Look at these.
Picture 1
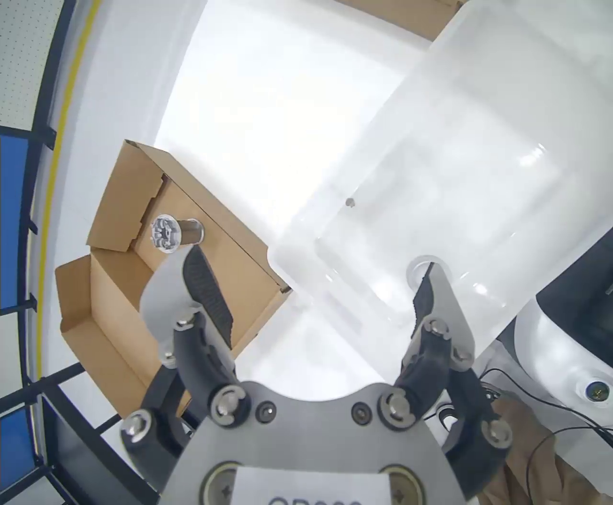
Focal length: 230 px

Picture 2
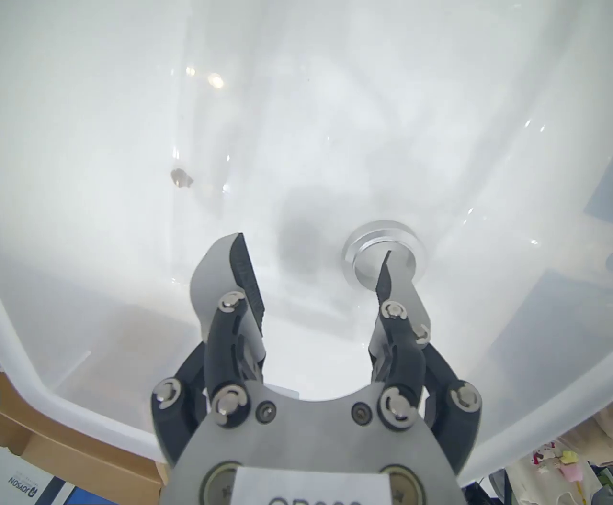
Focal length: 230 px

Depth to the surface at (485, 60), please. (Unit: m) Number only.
0.092

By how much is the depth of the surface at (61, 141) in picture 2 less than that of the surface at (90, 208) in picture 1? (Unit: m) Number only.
1.106

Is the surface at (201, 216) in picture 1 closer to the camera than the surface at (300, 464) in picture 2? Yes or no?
no

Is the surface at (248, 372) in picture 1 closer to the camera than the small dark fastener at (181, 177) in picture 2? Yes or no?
no

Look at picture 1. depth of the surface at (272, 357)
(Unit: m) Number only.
0.375

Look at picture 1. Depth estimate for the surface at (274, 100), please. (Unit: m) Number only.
0.300

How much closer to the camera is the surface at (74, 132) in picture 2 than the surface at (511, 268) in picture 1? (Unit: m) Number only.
0.124

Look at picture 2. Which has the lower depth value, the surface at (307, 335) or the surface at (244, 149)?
surface at (244, 149)

